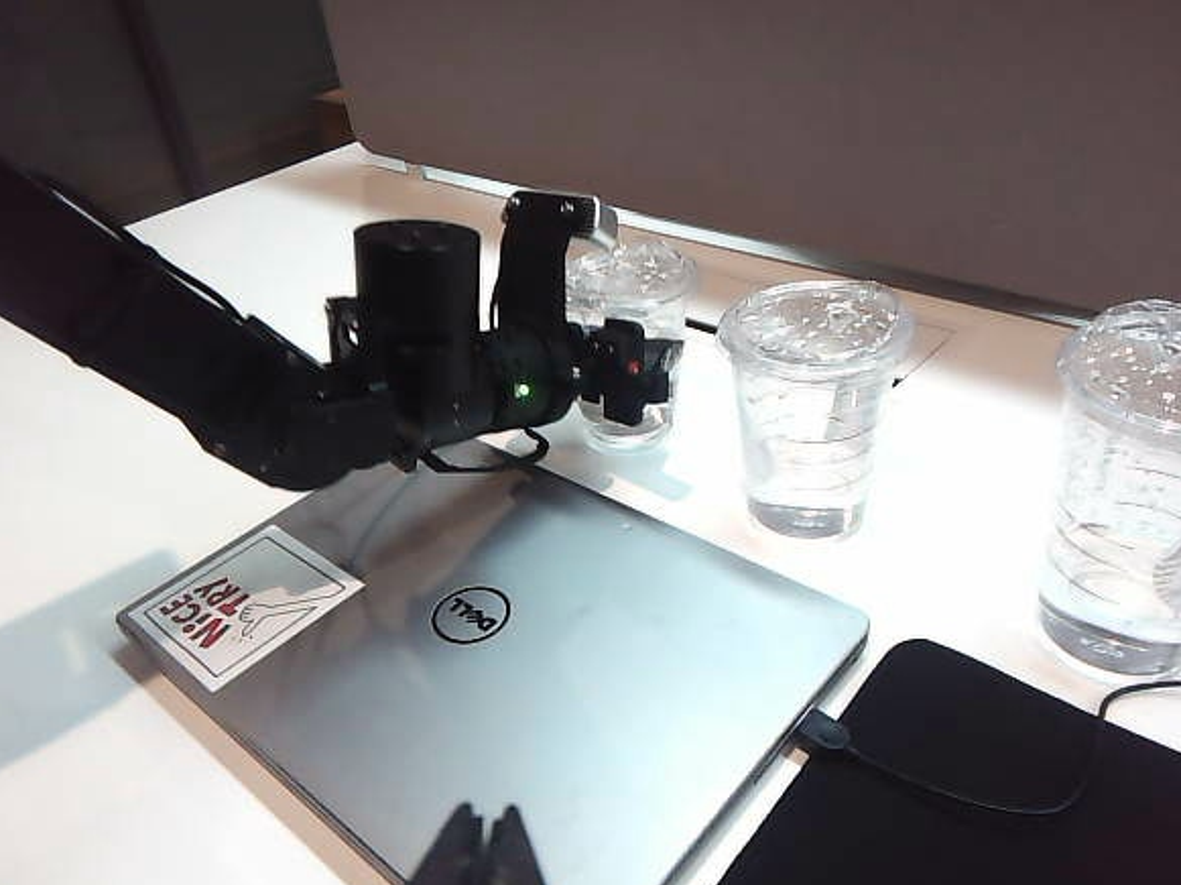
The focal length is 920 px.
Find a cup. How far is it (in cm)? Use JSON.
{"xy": [1129, 578], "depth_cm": 38.8}
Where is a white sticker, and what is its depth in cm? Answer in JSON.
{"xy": [238, 605], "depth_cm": 49.8}
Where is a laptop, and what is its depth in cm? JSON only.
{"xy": [425, 641], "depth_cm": 46.1}
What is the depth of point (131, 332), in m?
0.368
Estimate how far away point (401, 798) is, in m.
0.391
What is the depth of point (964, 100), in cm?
63.6
